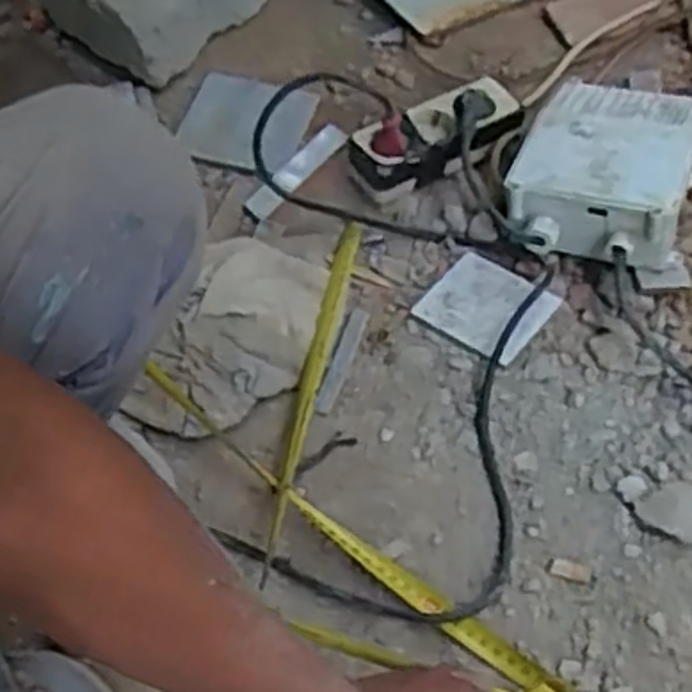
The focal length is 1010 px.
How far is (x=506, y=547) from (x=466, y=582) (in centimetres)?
3.9

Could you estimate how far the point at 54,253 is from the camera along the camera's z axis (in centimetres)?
40.6

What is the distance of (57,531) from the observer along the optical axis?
0.370 metres

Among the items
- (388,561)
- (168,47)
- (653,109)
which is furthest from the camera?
(168,47)

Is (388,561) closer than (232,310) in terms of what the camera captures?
Yes

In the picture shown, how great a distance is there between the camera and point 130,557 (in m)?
0.391

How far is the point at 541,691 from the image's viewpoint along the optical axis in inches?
23.59

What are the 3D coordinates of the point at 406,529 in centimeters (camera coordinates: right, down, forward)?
(4.2, 12.8, 70.9)

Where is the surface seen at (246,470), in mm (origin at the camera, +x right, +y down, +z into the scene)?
(-72, 89, 718)

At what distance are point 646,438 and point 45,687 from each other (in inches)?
17.66

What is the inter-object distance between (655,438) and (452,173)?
29.7 cm

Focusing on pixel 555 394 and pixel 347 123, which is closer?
pixel 555 394

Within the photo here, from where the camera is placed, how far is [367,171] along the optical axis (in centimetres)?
87.4

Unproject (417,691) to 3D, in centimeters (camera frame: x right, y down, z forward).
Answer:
(3.6, 17.5, 51.3)

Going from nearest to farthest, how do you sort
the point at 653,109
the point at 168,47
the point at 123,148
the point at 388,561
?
the point at 123,148 < the point at 388,561 < the point at 653,109 < the point at 168,47

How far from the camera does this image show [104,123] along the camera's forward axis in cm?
43.9

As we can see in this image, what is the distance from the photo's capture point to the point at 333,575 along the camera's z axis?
0.676m

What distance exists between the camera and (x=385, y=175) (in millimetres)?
869

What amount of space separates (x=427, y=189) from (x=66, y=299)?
53.9 centimetres

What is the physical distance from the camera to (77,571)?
0.380 m

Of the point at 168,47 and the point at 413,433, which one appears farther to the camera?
the point at 168,47

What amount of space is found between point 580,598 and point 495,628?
0.207ft

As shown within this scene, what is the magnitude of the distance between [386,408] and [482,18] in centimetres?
50.7
